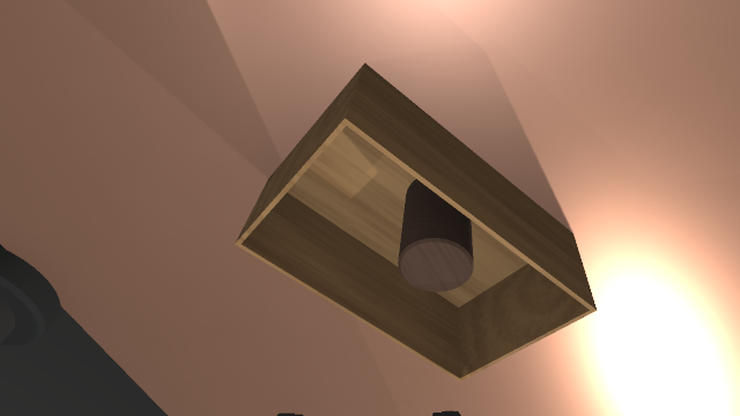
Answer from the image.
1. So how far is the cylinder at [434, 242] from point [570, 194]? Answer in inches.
3.3 inches.
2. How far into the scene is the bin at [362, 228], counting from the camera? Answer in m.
0.258 metres.
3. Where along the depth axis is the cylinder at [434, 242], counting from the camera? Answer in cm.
19.3 centimetres.
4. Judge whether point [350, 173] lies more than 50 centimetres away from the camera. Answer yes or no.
No.
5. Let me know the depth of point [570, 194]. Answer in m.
0.233 metres.
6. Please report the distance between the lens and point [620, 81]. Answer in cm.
19.6 centimetres.
